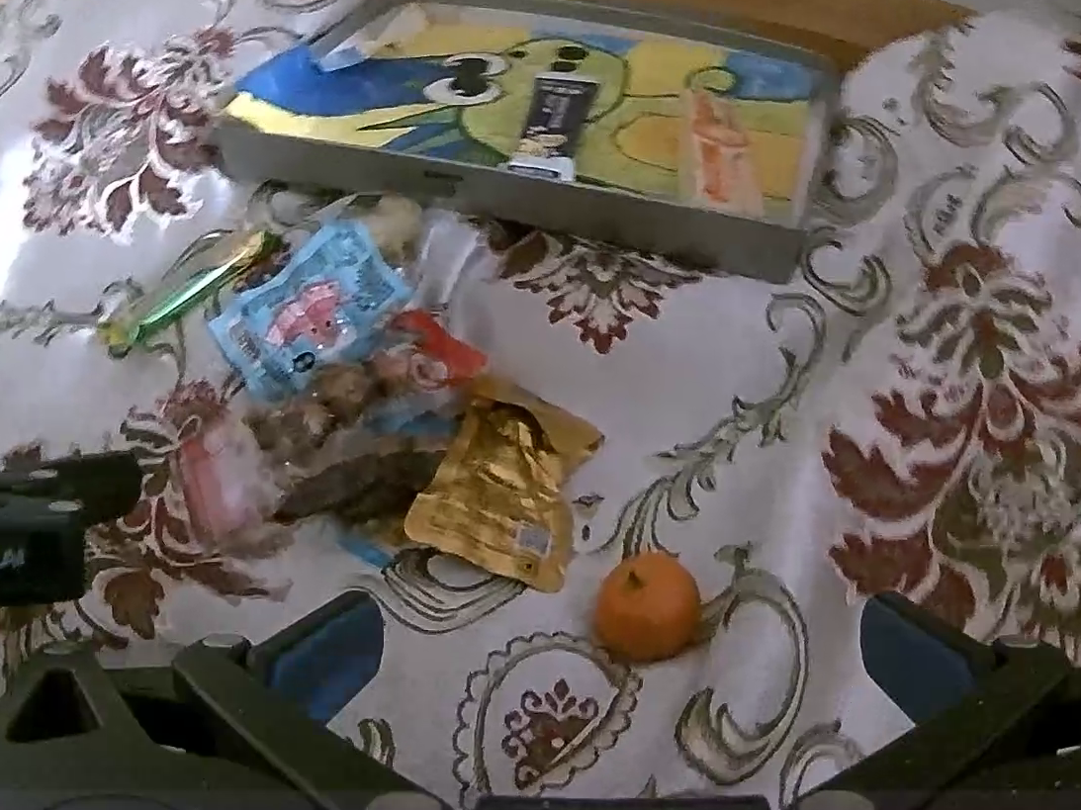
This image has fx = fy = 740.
[request] Hit the soft floral cloth at (1028, 396) sideways toward the farthest side edge of the frame. Which way is that, left or right?
[reply] Left
[request] Going left to right through the image, is the light blue packet at (318, 312) the first of the light blue packet at (318, 312) and the orange at (649, 601) you would count?
[reply] Yes
[request] In a left-right mirrored copy of this photo, which side shows the light blue packet at (318, 312), right or left?
[reply] Right
